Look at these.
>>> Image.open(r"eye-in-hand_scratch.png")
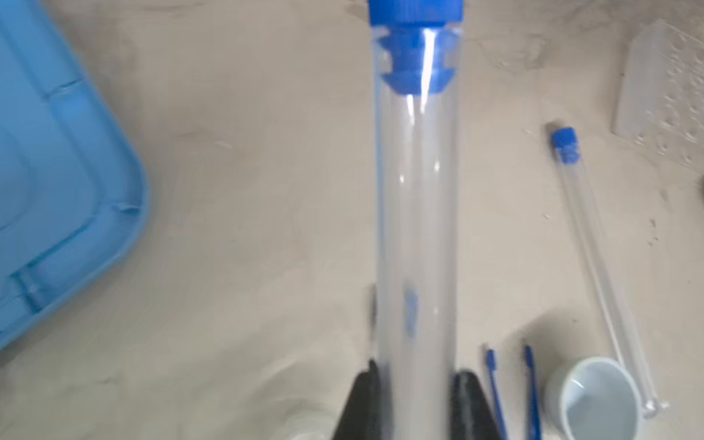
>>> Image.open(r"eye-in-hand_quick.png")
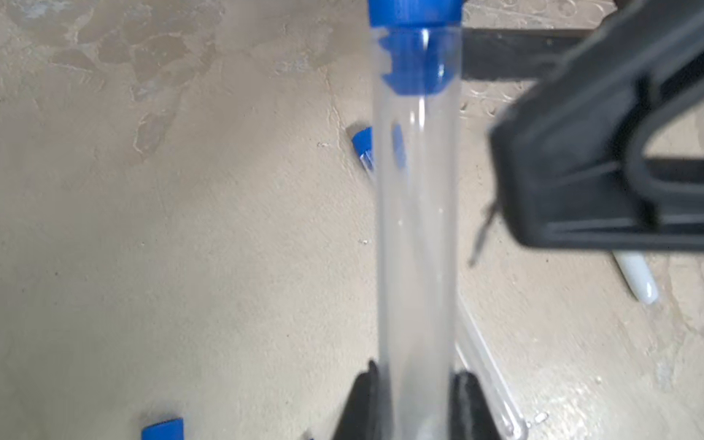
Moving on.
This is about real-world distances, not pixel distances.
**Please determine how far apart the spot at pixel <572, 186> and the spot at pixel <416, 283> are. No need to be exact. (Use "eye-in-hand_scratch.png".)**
26 cm.

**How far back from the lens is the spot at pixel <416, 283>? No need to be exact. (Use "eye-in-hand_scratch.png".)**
9 cm.

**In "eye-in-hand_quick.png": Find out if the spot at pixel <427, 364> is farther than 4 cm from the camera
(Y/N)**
Y.

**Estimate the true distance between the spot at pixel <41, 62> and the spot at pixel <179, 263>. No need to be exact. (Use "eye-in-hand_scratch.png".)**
13 cm.

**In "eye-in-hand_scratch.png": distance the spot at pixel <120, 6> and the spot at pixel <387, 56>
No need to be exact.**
29 cm.

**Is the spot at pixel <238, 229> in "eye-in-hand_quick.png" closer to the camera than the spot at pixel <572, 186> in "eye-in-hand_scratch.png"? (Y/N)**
Y.

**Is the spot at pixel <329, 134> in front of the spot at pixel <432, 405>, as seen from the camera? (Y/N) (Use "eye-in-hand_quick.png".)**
N.

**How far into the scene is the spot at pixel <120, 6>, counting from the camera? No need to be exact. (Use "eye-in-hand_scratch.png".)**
30 cm.

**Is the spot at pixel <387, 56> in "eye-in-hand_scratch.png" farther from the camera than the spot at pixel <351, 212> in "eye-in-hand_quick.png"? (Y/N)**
N.

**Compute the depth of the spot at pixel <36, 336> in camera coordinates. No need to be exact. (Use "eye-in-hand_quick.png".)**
24 cm.

